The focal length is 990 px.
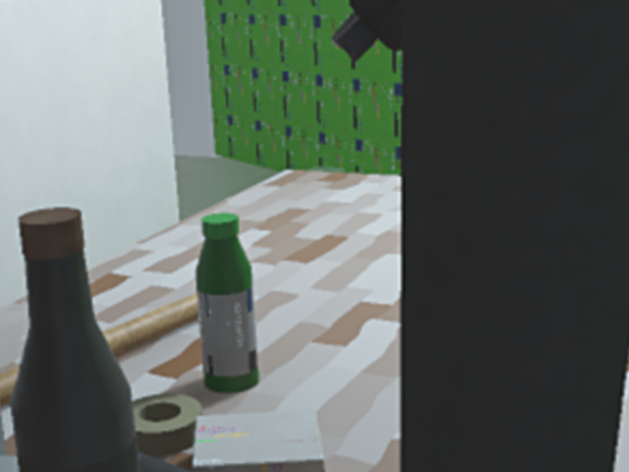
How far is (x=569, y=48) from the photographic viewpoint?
213 mm

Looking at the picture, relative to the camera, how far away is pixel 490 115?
223mm

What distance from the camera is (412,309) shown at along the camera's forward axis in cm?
26.6

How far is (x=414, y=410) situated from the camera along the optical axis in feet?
0.919

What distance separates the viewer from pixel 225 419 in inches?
27.40

